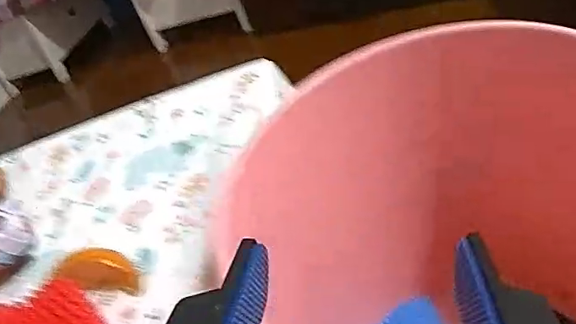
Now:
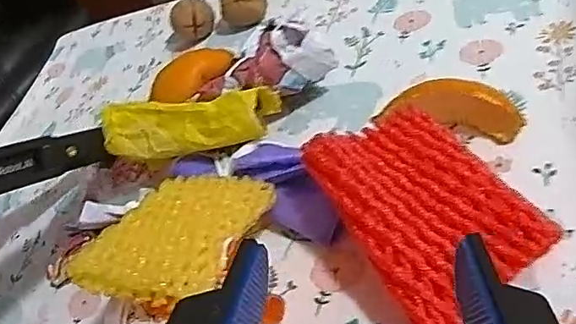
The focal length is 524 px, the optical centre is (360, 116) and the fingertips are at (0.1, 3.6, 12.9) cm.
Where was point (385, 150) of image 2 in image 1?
[37, 316]
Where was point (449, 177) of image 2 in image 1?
out of view
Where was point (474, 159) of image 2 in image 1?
[97, 316]
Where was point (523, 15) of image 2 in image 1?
[172, 172]
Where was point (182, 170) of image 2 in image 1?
out of view
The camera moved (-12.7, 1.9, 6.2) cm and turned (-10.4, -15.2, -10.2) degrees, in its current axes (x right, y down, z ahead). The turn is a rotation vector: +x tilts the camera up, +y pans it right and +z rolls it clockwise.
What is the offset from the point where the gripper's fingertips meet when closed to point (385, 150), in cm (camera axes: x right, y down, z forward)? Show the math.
Same point in image 1: (37, 316)
Lens distortion: too large to triangulate
Depth ≈ 20.9 cm
Right of the camera = (x - centre x) · depth / focal length = (385 - 360) · 20.9 / 524 = 1.0 cm
Down from the camera = (y - centre y) · depth / focal length = (150 - 116) · 20.9 / 524 = 1.4 cm
Offset = (right, down, depth) - fingertips = (1.0, 1.4, 20.9) - (0.1, 3.6, 12.9) = (0.9, -2.2, 8.0) cm
If I closed now, would that point be between the fingertips? no
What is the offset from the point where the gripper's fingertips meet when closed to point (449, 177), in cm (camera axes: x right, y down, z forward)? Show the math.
Same point in image 1: out of view, so can't triangulate
Depth ≈ 19.6 cm
Right of the camera = (x - centre x) · depth / focal length = (449 - 360) · 19.6 / 524 = 3.3 cm
Down from the camera = (y - centre y) · depth / focal length = (177 - 116) · 19.6 / 524 = 2.3 cm
Offset = (right, down, depth) - fingertips = (3.3, 2.3, 19.6) - (0.1, 3.6, 12.9) = (3.2, -1.3, 6.7) cm
If I closed now, would that point be between the fingertips? no
